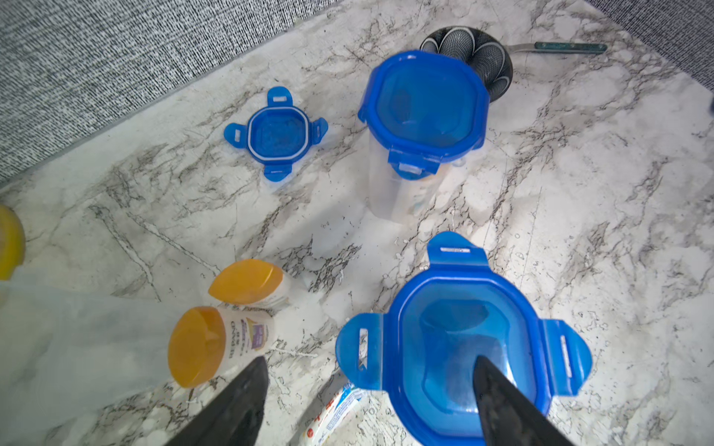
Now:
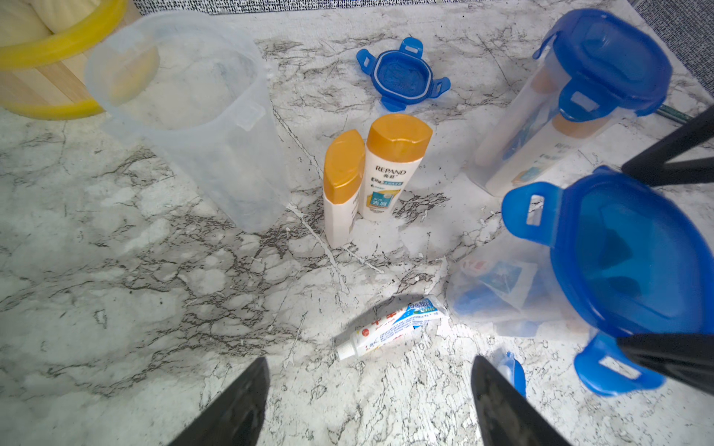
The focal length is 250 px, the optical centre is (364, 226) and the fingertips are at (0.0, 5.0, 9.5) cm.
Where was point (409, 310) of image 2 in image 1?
[346, 390]
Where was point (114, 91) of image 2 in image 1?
out of view
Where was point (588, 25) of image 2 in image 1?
[394, 79]
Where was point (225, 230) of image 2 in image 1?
[152, 386]
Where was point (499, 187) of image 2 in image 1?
[402, 218]
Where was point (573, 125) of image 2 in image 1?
[418, 180]
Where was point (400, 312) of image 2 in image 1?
[337, 396]
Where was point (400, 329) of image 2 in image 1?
[344, 409]
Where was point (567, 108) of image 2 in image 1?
[402, 174]
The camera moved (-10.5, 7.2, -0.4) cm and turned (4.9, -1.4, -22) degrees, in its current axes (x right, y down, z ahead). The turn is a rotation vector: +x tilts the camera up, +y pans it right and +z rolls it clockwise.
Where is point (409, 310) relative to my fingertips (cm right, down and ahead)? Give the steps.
Same point in image 1: (346, 390)
Lens distortion: small
Without the rotation = (346, 390) rotated by (-4.9, 1.4, 22) degrees = (283, 402)
Disparity in x = 283 - 409 = -126 px
Pixels from centre = 283 - 364 = -81 px
Depth = (focal length * move right - pixels from centre * move ahead) / disparity = (250 * (-10.5) - (-81) * (-0.4)) / (-126) = (-2625 - 32.4) / (-126) = -2657.4 / (-126) = 21.1 cm
Right of the camera: about 3.8 cm
Down from the camera: about 6.6 cm
Offset = (right, down, depth) - fingertips = (3.8, 6.6, 21.1) - (0.0, 5.0, 9.5) = (3.8, 1.6, 11.6) cm
Is that point where the fingertips would close? no
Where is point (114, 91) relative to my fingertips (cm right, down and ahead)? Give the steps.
Same point in image 1: out of view, so can't triangulate
Depth by eye: about 12.4 cm
Right of the camera: about -12.4 cm
Down from the camera: about -6.3 cm
Offset = (right, down, depth) - fingertips = (-12.4, -6.3, 12.4) - (0.0, 5.0, 9.5) = (-12.4, -11.3, 2.9) cm
Is that point where the fingertips would close? no
